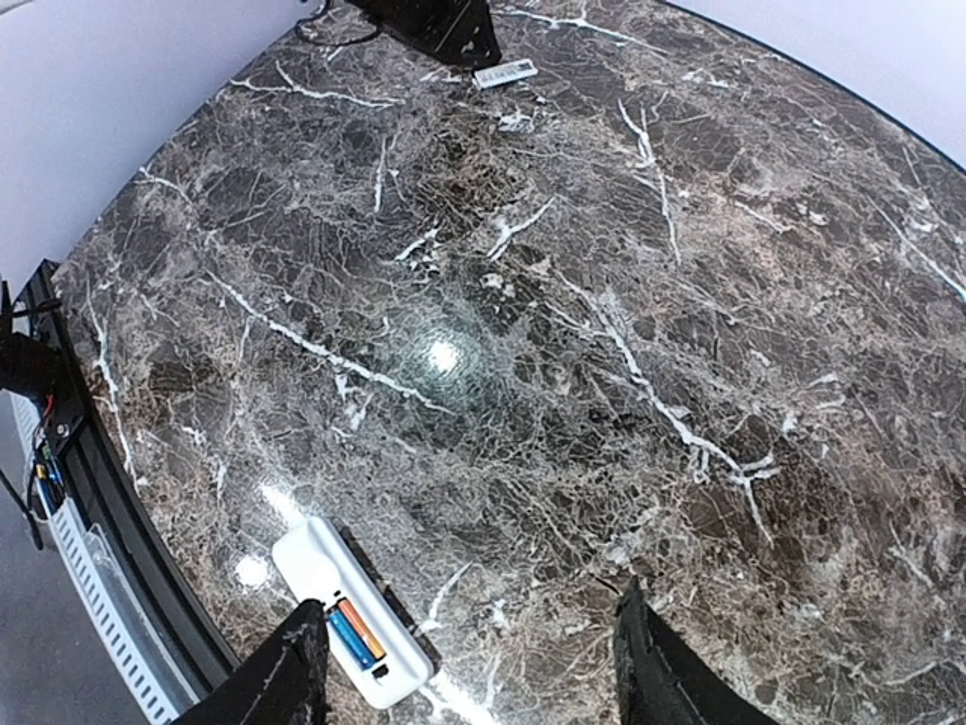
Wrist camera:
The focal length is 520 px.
[INFO] the orange-red battery at pixel x=343, y=604 left/right from fingers: left by 7.9 cm
[INFO] forward TCP travel left to the orange-red battery at pixel x=343, y=604: 13.7 cm
